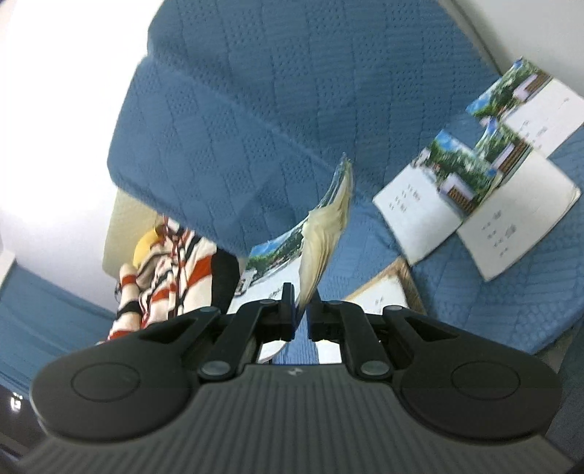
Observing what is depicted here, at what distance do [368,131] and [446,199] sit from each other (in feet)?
0.532

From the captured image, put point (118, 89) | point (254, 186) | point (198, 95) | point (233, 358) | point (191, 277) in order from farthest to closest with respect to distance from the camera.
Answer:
point (118, 89) > point (191, 277) > point (254, 186) > point (198, 95) > point (233, 358)

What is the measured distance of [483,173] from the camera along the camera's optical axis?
0.316 metres

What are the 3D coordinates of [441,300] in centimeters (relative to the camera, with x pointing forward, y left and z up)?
(31.3, -18.6, -9.0)

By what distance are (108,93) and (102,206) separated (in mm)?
964

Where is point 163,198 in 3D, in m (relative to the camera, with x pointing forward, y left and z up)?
(0.554, 0.301, 0.073)

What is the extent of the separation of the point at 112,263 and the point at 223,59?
7.923 ft

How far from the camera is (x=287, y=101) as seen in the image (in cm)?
37.2

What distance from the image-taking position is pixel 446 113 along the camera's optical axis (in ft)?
1.238

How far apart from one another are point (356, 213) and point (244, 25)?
392 millimetres

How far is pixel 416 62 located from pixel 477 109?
13.4cm

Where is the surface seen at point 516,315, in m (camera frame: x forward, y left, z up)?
(0.217, -0.237, -0.092)

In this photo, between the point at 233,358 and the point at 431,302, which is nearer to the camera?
the point at 233,358

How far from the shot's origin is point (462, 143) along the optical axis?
36.4 cm

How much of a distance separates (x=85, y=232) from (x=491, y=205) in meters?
2.696

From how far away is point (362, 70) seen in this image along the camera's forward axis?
338mm

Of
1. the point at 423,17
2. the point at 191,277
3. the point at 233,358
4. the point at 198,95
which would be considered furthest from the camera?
the point at 191,277

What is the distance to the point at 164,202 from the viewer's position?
562 mm

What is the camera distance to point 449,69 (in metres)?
0.323

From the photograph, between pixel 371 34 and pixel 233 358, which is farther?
pixel 371 34

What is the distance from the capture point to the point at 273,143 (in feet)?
1.458

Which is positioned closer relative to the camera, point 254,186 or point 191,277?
point 254,186

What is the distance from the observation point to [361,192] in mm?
478
